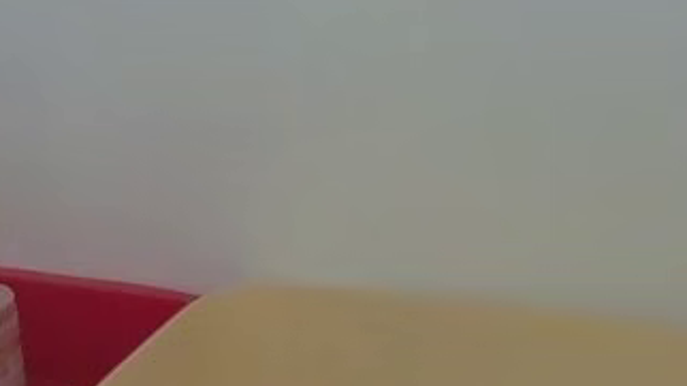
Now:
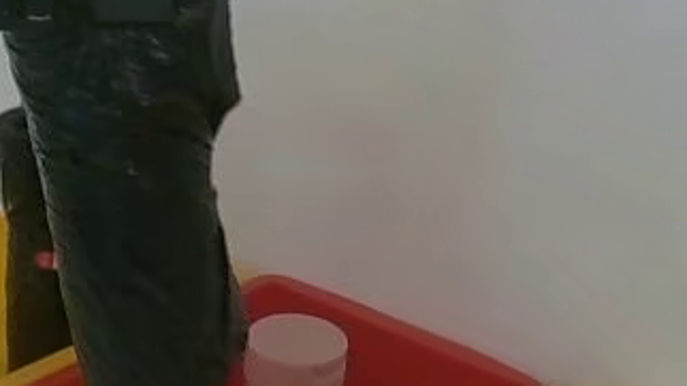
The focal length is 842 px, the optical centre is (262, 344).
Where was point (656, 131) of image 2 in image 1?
[224, 59]
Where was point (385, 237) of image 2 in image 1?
[37, 205]
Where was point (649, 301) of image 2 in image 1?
[262, 205]
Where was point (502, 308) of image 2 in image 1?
[151, 243]
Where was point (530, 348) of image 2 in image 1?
[183, 273]
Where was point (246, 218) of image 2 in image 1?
out of view
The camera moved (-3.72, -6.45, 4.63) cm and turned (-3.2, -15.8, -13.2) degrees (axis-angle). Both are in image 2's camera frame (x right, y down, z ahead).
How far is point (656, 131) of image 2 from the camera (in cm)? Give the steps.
In image 1: (224, 59)
Lens distortion: small
With the camera's turn undone = (224, 59) rotated by (3.2, 15.8, 13.2) degrees = (536, 20)
Disparity in x = 536 − 656 = -120 px
Pixels from centre = 536 − 262 = 274 px
Depth = (focal length × move right − pixels from centre × move ahead) / disparity = (842 × (-3.72) − 274 × 4.63) / (-120) = (-3132.24 − 1268.62) / (-120) = -4400.86 / (-120) = 36.7 cm
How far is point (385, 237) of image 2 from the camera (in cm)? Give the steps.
In image 1: (37, 205)
Lens distortion: small
With the camera's turn undone = (37, 205) rotated by (3.2, 15.8, 13.2) degrees = (313, 140)
Disparity in y = 140 − 237 = -97 px
Pixels from centre = 140 − 344 = -204 px
Depth = (focal length × move down − pixels from centre × move ahead) / disparity = (842 × (-6.45) − (-204) × 4.63) / (-97) = (-5430.9 − (-944.52)) / (-97) = -4486.38 / (-97) = 46.3 cm
